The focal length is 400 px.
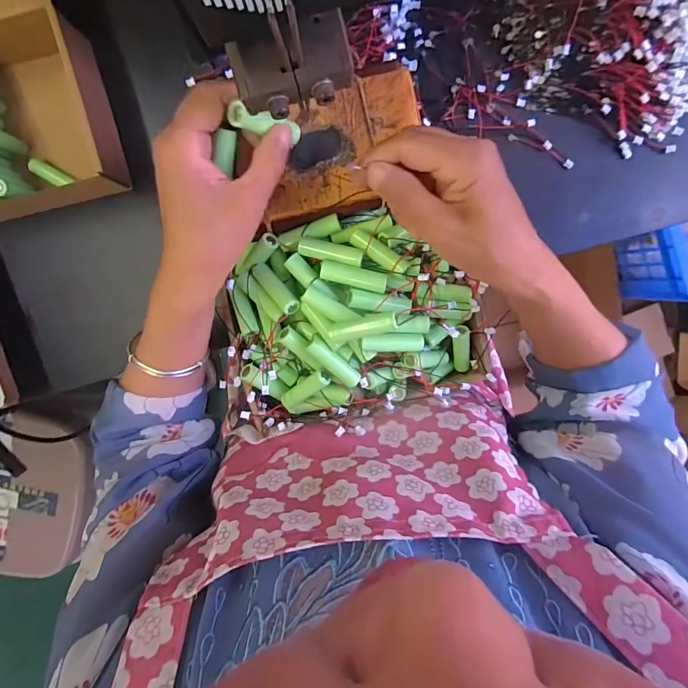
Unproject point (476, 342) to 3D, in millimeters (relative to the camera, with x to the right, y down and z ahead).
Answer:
(111, -2, 338)

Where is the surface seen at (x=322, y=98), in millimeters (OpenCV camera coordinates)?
(-11, -121, 199)

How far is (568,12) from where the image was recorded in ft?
1.075

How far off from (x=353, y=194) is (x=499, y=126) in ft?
0.600

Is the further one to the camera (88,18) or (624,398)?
(88,18)

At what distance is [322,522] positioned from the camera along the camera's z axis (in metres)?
0.227

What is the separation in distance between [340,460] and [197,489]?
116 millimetres

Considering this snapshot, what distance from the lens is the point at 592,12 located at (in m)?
0.323

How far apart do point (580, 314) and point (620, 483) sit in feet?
0.362

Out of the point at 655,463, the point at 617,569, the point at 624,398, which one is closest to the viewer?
the point at 617,569

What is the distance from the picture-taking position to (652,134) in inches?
14.37

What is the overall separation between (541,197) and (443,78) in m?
0.142

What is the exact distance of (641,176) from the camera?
1.237 ft

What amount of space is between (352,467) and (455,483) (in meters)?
0.067

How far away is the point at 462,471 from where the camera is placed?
262 mm

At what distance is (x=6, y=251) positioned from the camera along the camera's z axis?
39.4 cm

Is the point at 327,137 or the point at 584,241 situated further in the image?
the point at 584,241

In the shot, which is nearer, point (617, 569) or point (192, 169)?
point (617, 569)

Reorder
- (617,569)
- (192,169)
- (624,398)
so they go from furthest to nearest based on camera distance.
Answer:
1. (624,398)
2. (192,169)
3. (617,569)

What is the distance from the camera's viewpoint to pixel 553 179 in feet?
1.237

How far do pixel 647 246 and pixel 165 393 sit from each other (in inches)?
35.91

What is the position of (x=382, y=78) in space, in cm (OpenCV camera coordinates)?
(2.7, -18.5, 27.9)

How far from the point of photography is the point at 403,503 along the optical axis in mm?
234
